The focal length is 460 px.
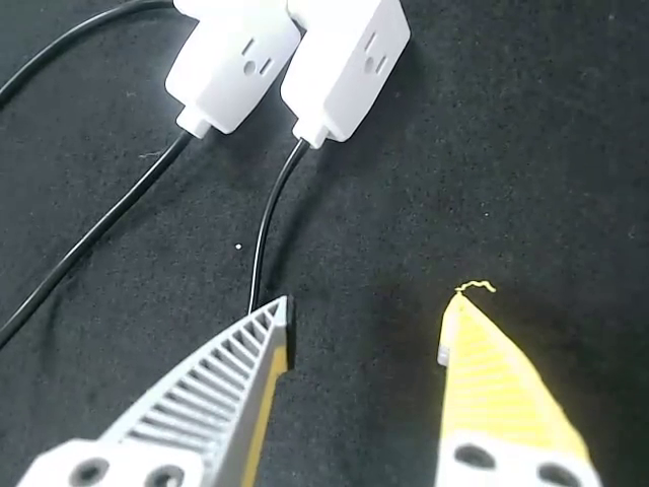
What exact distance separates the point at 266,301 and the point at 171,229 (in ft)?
0.168

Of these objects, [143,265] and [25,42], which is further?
[25,42]

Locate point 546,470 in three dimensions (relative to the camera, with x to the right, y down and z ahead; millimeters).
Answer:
(36, 36, 71)

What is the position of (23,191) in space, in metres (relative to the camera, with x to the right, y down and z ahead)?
(-0.132, -0.021, 0.212)

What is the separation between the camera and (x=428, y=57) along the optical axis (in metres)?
0.168

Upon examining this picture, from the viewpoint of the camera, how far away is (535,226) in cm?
14.4

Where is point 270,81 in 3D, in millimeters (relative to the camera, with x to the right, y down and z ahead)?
(-17, -61, 180)

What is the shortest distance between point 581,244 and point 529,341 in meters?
0.033

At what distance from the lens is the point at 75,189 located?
0.666 ft

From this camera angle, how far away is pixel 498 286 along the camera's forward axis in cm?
14.3

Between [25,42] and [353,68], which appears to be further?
[25,42]

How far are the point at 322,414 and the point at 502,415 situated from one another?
7.6 cm

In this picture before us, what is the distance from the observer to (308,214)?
0.167m

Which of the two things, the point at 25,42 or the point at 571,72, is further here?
the point at 25,42

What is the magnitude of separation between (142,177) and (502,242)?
0.134 m

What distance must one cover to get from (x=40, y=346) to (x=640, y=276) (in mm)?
215

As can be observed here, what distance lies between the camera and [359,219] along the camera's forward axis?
0.161 metres

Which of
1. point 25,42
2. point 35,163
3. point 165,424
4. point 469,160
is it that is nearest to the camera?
point 165,424

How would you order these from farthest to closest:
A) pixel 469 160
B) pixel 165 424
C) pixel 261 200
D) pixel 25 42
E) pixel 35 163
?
1. pixel 25 42
2. pixel 35 163
3. pixel 261 200
4. pixel 469 160
5. pixel 165 424

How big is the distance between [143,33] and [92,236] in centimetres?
9.6

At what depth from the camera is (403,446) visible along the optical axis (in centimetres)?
14.0

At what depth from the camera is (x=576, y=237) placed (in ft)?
0.460

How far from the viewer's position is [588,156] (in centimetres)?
14.5
